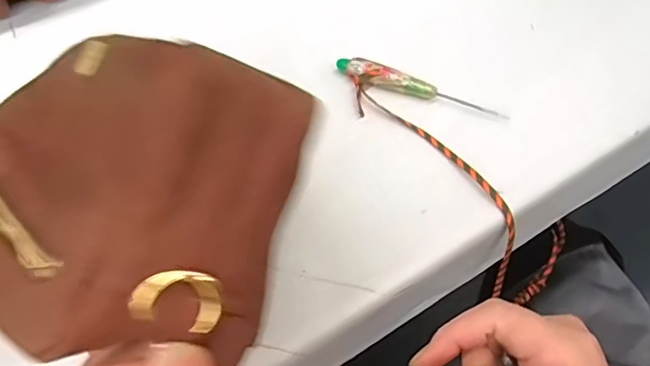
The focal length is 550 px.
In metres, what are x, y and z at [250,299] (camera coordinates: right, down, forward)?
(-0.024, 0.039, 0.197)

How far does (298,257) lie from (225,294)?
133 millimetres

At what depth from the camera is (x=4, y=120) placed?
27.2cm

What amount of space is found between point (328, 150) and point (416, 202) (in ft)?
0.218

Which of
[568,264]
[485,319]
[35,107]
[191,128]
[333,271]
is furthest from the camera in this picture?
[568,264]

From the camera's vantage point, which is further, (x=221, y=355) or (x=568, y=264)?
(x=568, y=264)

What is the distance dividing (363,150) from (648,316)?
0.332 m

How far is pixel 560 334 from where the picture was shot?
0.762 ft

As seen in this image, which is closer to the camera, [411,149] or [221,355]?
[221,355]

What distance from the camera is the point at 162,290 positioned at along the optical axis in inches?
7.04

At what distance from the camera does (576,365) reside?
0.738ft

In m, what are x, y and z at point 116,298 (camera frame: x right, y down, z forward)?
(-0.062, 0.034, 0.183)

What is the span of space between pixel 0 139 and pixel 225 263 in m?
0.134

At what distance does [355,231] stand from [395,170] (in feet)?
0.147

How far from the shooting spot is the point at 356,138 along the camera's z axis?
0.347 m

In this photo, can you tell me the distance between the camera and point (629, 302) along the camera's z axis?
479mm

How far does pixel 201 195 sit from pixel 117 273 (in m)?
0.033

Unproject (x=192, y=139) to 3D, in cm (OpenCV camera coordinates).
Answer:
(-4.0, -1.4, 17.9)

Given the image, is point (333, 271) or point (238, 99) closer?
point (238, 99)

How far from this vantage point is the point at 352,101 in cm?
35.8

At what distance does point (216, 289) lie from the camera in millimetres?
185

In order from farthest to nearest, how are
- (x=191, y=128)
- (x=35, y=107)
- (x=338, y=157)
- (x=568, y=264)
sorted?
(x=568, y=264)
(x=338, y=157)
(x=35, y=107)
(x=191, y=128)

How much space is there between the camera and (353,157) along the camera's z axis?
342mm
